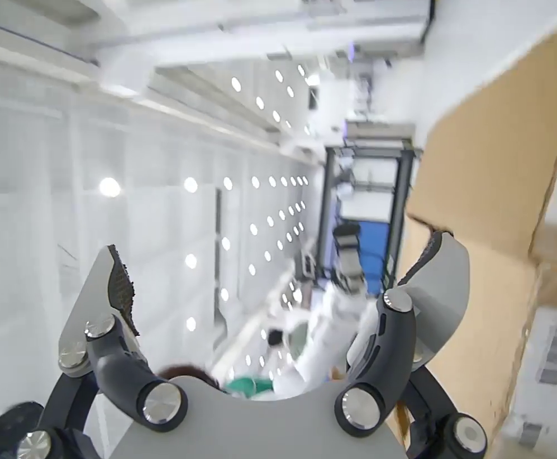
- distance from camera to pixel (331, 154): 1362 millimetres
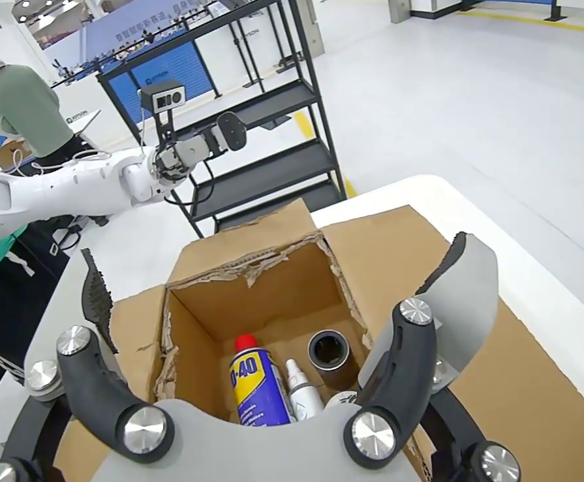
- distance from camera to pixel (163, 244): 2096 millimetres
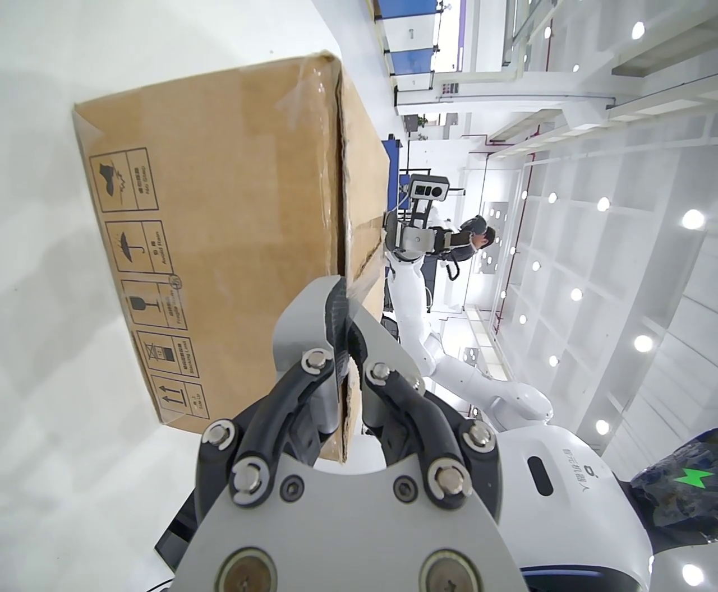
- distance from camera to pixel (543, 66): 6025 millimetres
